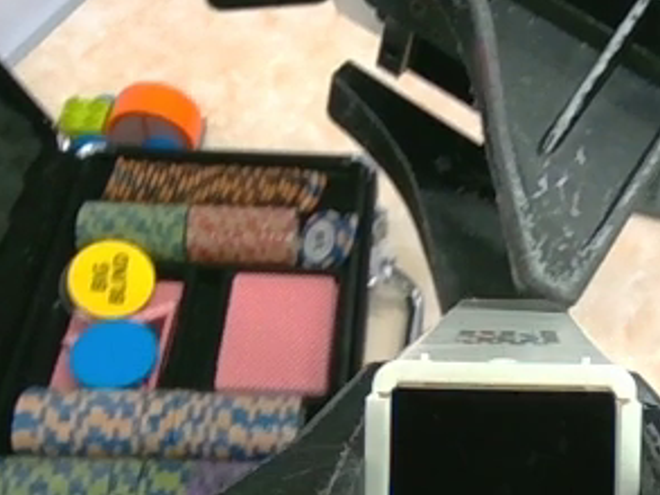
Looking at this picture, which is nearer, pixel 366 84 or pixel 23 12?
pixel 366 84

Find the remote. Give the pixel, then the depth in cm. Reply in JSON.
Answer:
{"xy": [503, 482], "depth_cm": 10.1}

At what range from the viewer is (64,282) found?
2.076ft

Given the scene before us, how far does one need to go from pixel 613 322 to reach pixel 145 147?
1.133 ft

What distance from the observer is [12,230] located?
2.151 feet

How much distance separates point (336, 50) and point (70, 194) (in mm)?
271

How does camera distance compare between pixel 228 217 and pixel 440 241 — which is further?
pixel 228 217

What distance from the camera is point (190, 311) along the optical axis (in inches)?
24.98

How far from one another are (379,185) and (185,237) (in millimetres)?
132

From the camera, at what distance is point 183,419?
547mm

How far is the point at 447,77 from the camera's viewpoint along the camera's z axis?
305 millimetres

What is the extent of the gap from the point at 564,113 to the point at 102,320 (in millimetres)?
450

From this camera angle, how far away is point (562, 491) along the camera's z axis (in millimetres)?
100

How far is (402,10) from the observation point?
11.14 inches

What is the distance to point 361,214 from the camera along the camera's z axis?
65.1 cm

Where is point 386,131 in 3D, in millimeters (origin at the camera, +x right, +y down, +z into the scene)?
(18, -35, 295)

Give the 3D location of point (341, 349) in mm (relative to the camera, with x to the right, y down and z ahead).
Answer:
(8, 62, 592)

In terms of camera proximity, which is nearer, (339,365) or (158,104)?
(339,365)
